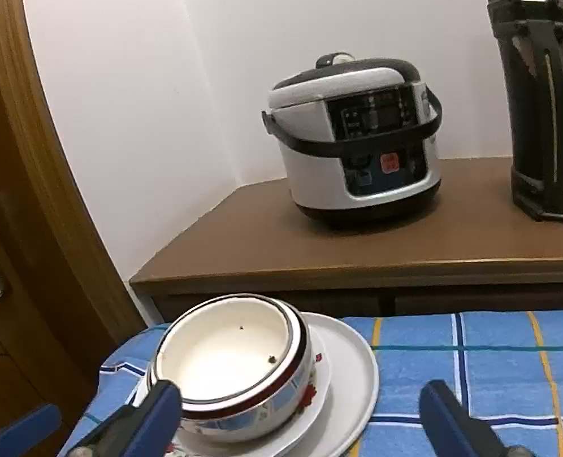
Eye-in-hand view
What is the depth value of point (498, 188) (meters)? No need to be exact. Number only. 0.45
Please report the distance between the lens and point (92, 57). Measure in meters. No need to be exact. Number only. 0.44
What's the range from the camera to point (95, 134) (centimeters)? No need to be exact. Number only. 45
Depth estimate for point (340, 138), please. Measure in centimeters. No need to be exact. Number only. 37
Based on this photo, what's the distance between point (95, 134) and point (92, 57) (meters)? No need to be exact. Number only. 0.13
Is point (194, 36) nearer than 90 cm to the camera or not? Yes.
